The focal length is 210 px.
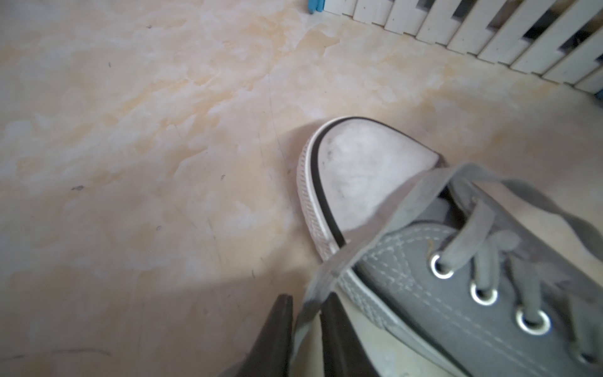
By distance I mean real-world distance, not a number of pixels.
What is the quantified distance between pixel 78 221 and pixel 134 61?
0.12 meters

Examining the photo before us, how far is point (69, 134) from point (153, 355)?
0.433ft

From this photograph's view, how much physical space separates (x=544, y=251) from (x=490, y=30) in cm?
19.9

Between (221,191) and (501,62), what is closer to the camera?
(221,191)

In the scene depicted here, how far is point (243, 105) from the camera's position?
0.15 meters

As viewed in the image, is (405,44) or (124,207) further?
(405,44)

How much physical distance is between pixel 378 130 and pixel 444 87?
0.13m

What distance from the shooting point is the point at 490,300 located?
0.08 meters

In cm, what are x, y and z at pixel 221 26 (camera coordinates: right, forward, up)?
(-7.3, 18.7, 13.2)

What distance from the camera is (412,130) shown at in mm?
161

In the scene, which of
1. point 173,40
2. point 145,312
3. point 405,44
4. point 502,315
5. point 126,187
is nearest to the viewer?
point 502,315

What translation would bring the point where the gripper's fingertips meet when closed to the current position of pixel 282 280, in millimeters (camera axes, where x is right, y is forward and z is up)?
(-12, 15, 5)

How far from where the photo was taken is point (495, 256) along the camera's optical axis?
0.08m

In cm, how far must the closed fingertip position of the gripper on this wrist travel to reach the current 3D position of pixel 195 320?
5.2

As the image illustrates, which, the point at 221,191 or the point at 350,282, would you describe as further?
the point at 221,191

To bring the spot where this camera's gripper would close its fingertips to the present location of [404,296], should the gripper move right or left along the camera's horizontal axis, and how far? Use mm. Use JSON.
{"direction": "right", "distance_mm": 38}

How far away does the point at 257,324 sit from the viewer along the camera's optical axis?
10.1 cm

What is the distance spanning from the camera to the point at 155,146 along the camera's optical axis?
13.3cm

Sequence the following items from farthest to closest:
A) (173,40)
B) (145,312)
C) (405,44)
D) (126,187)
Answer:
(405,44) > (173,40) > (126,187) > (145,312)

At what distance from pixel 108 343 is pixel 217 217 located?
6.6 centimetres

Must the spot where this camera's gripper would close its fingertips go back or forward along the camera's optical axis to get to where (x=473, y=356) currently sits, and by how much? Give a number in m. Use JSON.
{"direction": "back", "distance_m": 0.018}

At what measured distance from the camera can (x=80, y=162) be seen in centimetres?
12.4

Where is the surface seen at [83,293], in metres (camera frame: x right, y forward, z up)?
(-0.104, 0.099, -0.047)

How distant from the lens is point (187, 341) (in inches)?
3.78

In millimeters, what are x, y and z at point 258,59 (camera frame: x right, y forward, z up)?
(-38, 174, 97)

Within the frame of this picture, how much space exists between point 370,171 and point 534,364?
0.08 metres

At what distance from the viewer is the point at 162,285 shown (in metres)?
0.10
